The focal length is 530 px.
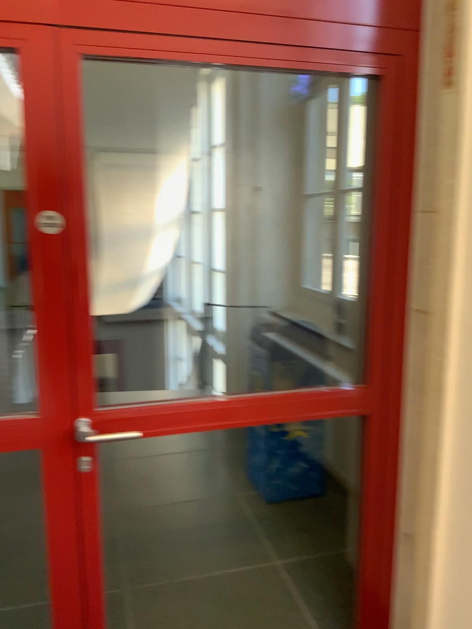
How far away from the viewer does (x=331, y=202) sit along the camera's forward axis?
3.19 meters

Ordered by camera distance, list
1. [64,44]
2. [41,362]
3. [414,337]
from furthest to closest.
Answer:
[414,337]
[41,362]
[64,44]

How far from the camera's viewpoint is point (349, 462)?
10.5 ft

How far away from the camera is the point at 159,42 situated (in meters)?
1.39

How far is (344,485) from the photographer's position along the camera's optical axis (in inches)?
130

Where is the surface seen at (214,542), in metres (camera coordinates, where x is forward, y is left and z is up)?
(2.74, 0.11, -1.17)

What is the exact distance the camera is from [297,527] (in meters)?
2.88

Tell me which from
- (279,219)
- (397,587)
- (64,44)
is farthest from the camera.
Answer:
(279,219)

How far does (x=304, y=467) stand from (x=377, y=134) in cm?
217

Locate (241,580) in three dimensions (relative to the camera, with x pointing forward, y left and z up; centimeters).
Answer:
(247, -3, -122)

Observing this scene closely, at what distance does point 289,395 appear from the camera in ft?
5.43

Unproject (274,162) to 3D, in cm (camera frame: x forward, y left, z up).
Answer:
(395, -29, 113)

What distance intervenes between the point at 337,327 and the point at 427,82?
1.80 metres

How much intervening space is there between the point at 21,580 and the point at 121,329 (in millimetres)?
2261

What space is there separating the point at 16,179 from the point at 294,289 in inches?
104

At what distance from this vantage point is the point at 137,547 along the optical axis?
2.68 meters

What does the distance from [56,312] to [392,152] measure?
1094 mm

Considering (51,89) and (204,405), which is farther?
(204,405)

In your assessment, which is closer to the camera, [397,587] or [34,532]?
[397,587]

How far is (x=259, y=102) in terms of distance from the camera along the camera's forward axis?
4.12m

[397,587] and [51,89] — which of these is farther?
[397,587]

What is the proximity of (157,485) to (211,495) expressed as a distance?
14.2 inches

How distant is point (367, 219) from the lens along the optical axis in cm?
167
